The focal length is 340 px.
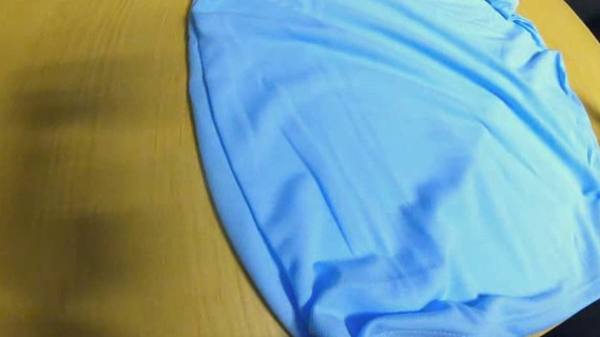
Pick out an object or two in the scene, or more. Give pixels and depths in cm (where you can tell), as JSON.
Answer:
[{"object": "shirt", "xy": [383, 143], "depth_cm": 17.8}, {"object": "desk", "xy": [55, 185]}]

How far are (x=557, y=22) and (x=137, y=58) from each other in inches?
24.71

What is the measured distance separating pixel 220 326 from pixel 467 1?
1.331 ft

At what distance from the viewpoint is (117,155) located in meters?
0.142

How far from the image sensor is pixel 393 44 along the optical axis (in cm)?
21.6

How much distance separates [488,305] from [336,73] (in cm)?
17.3

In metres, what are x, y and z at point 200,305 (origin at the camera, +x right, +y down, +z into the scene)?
(-0.043, 0.062, 0.124)

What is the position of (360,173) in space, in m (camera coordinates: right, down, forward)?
(0.030, 0.003, 0.165)

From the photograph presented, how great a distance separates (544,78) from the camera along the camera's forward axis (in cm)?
26.0

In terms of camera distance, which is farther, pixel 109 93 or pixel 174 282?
pixel 109 93

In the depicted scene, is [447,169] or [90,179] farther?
[447,169]

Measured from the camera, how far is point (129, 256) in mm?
125

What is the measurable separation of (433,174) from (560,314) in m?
0.145

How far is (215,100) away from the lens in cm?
16.4

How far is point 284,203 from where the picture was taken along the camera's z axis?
0.148 metres

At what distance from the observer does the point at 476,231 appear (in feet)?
0.544

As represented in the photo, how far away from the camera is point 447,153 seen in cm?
18.4

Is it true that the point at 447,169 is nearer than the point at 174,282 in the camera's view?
No
